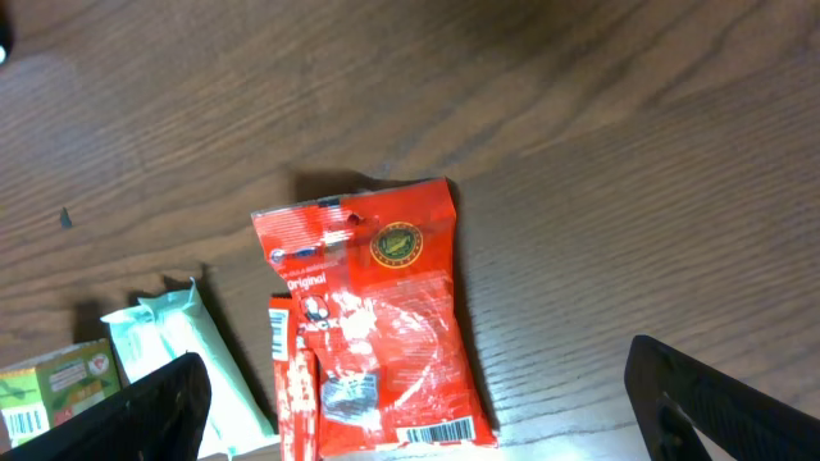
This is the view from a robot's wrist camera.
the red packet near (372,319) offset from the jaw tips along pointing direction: 0.114 m
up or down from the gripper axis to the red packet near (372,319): down
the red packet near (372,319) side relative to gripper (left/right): left
